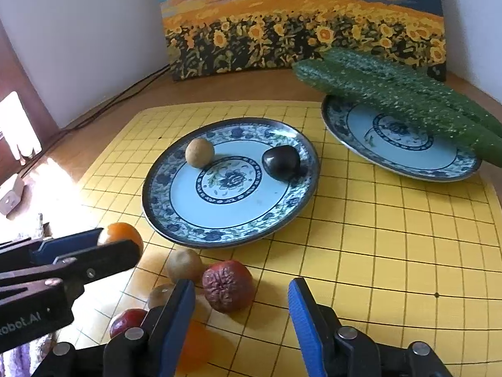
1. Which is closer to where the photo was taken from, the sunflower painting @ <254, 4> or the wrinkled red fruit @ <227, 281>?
wrinkled red fruit
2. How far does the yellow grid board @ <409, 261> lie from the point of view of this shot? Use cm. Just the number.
14.2
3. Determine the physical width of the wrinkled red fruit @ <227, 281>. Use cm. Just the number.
2.7
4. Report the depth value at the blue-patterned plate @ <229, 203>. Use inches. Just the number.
7.7
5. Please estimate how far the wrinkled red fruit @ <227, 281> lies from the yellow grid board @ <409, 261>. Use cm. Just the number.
11.9
